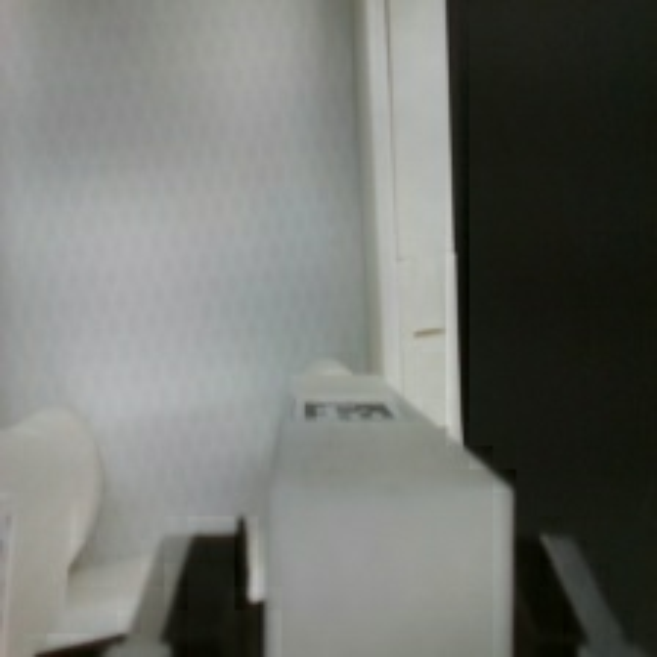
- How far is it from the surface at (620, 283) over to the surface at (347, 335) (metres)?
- 0.125 metres
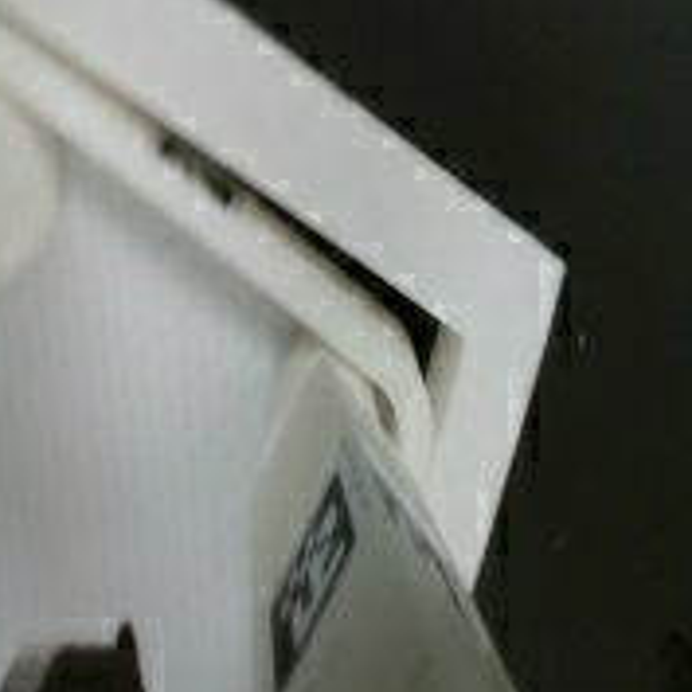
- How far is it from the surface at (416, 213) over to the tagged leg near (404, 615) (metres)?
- 0.092 metres
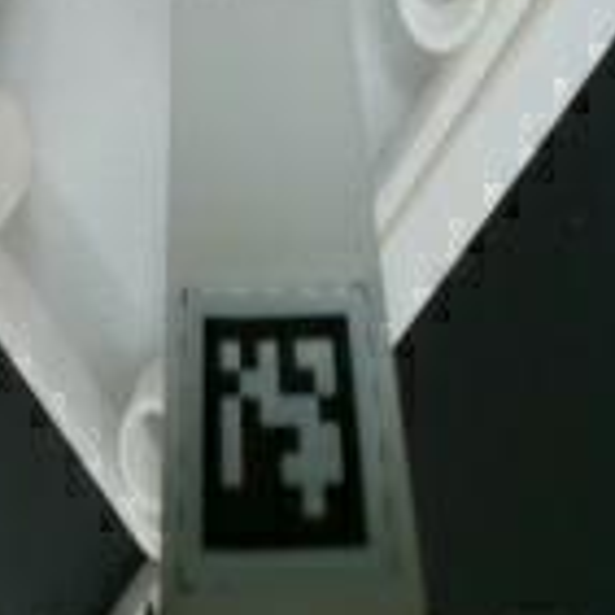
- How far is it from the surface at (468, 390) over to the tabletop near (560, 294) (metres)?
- 0.044 metres
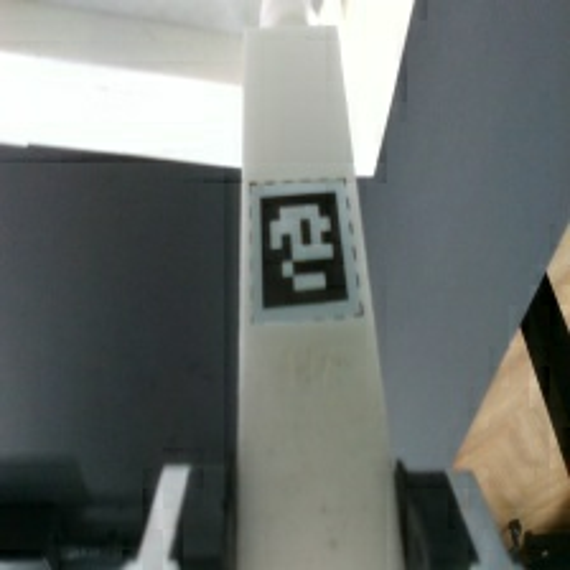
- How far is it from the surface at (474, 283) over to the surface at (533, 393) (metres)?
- 1.443 metres
